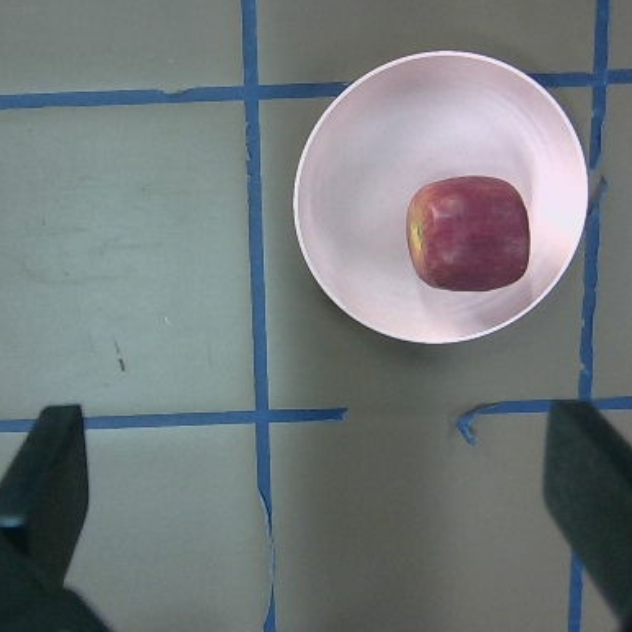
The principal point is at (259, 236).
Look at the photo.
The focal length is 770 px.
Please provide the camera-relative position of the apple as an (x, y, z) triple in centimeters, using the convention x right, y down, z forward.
(12.5, -0.9, 46.2)
